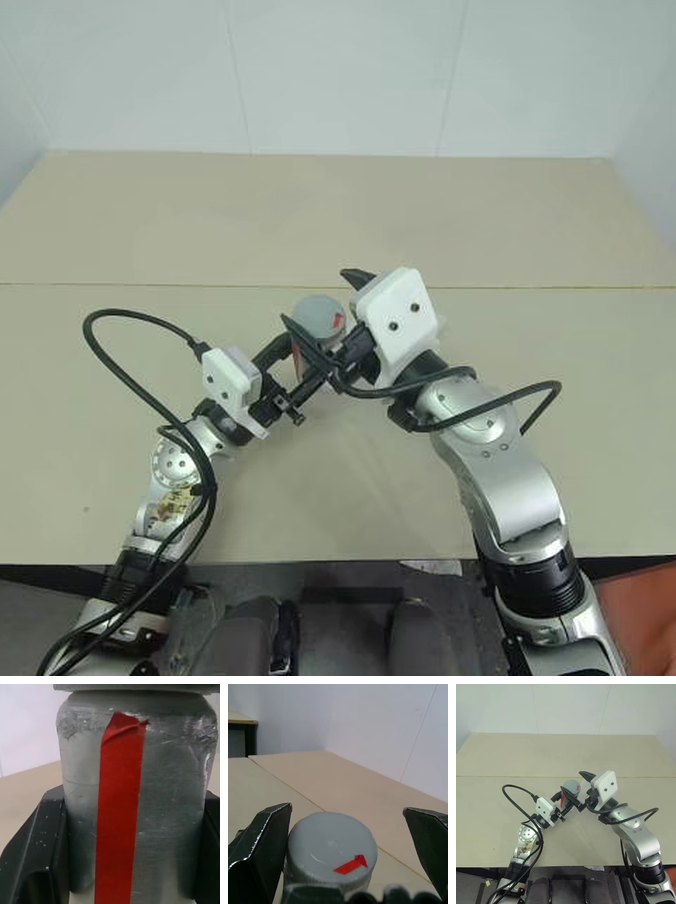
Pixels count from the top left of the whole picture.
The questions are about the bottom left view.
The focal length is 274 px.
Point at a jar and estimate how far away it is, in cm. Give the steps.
Location: (135, 818)
Opposite edges: (64, 792), (204, 792)
Size in the image = 204 - 64 = 140 px
Real size ≈ 3.6 cm
Distance = focal length * real size / size in the image = 274 * 3.6 / 140 = 7.0 cm
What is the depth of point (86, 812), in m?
0.068
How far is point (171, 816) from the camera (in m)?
0.065
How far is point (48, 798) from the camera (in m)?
0.078
